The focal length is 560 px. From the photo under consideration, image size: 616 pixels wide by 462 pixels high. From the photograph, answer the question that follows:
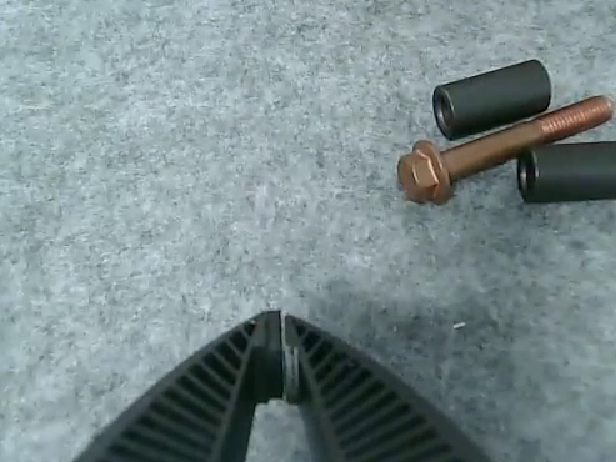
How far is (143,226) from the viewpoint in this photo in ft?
0.62

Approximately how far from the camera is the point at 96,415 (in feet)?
0.54

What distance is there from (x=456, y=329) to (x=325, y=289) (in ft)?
0.13

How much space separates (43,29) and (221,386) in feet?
0.63

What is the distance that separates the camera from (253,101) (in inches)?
8.15

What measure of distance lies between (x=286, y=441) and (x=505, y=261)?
84 mm

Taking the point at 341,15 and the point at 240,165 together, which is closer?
the point at 240,165

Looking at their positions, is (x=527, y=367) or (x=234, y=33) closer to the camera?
(x=527, y=367)

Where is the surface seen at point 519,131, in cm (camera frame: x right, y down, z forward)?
(6.7, -3.2, 17.9)

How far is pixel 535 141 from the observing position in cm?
17.9

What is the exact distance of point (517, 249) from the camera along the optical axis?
6.82 inches

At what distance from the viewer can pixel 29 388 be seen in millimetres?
168

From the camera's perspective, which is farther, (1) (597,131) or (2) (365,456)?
(1) (597,131)

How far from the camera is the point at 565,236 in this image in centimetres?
17.4

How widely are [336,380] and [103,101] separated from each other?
0.506 ft

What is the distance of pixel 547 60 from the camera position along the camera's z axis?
0.667ft

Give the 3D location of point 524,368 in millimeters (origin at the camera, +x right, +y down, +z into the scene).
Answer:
(61, 39, 158)

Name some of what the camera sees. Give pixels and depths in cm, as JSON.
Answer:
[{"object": "grey carpet", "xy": [108, 119], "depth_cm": 20.9}]
